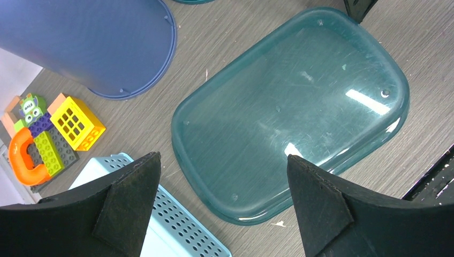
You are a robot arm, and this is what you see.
Left or right: where is the light blue basket seen at [179, 237] relative to the jaws?
(A) right
(B) left
(B)
How much farther forward along the gripper's pointing direction is the light blue basket seen at [179, 237] than the fingertips?
1.3 centimetres
